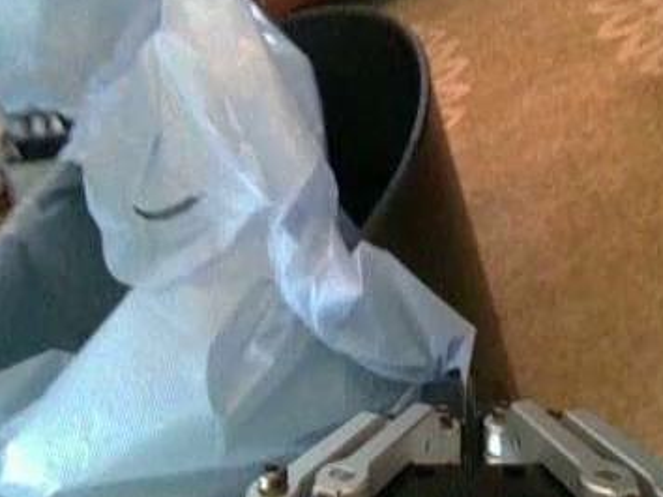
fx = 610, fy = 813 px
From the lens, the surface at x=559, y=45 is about 68.1 centimetres away.
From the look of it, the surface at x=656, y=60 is 58.8 centimetres from the camera.
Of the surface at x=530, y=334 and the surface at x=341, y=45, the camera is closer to the surface at x=341, y=45.
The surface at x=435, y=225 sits 24.1 centimetres from the camera.
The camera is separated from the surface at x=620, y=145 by 54.4 centimetres.
